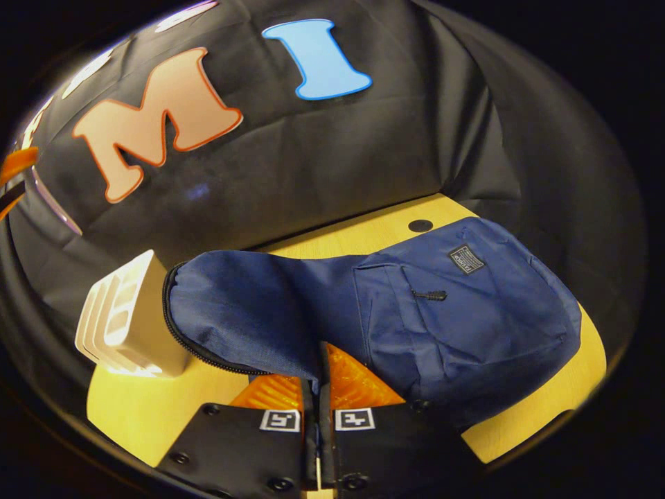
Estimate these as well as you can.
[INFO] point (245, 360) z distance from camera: 95 millimeters
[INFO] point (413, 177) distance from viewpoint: 465 millimeters
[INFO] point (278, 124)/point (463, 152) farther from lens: point (463, 152)
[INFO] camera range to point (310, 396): 82 millimeters
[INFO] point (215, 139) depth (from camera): 314 millimeters
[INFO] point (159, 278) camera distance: 319 millimeters
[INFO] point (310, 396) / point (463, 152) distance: 605 millimeters
